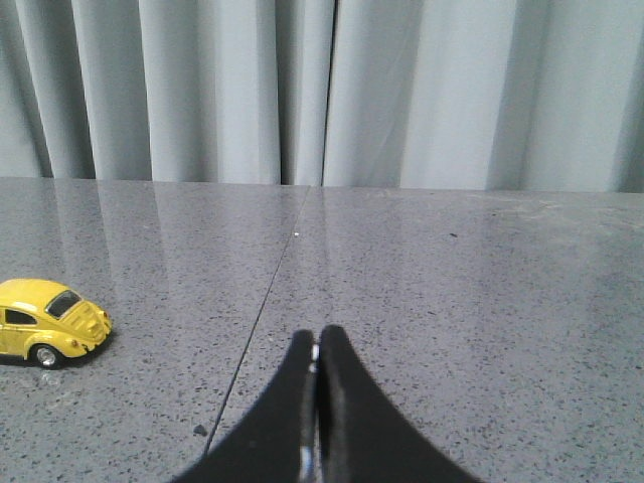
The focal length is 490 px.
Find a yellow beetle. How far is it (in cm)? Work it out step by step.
Position in the image: (50, 326)
Edges: (55, 282), (55, 367)
Size in the image = 367 - 282 = 85 px
True size ≈ 5.2 cm
Distance from the camera = focal length · true size / size in the image = 490 · 5.2 / 85 = 30.0 cm
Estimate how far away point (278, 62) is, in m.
0.681
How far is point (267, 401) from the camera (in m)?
0.082
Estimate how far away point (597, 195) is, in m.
0.668
